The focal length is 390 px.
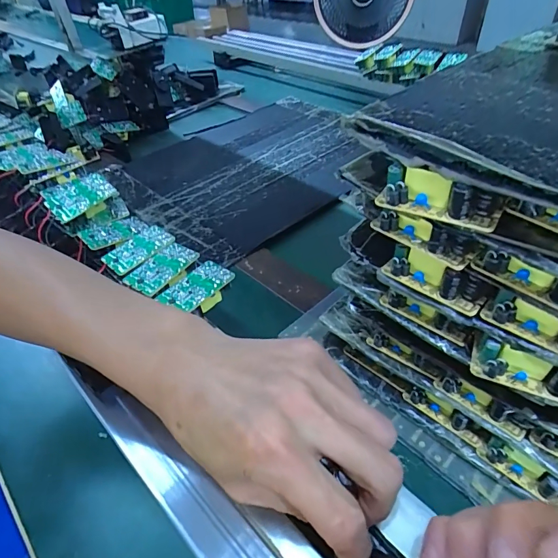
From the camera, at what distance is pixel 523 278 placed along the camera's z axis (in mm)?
204

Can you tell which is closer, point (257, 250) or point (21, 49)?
point (257, 250)

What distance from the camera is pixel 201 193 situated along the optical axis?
1.953ft

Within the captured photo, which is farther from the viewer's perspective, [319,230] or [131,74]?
[131,74]

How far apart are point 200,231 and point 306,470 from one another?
403 millimetres

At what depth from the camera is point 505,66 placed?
28.4 cm

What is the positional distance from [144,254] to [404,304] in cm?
24.1

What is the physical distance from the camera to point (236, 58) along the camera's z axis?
3.416ft

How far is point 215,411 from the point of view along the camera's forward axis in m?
0.186

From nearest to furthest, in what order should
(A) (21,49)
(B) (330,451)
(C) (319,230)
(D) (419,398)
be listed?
(B) (330,451) < (D) (419,398) < (C) (319,230) < (A) (21,49)

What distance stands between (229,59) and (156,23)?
1.109 feet

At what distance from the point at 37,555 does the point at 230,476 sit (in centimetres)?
20.1

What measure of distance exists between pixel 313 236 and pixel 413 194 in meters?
0.301

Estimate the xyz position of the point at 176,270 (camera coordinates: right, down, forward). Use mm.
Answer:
(-93, -7, 348)

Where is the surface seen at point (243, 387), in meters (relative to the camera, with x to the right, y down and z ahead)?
(-0.018, 0.053, 0.190)

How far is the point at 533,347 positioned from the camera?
0.213 m

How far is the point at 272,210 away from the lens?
21.69 inches

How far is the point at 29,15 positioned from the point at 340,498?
100.77 inches

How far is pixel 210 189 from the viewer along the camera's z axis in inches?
23.53

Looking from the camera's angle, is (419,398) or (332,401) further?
(419,398)

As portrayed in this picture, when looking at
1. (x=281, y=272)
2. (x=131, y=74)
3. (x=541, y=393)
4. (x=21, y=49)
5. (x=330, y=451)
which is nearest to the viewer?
(x=330, y=451)

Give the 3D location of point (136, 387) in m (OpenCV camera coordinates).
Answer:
(-0.082, 0.062, 0.220)

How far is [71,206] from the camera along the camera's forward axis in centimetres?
39.1
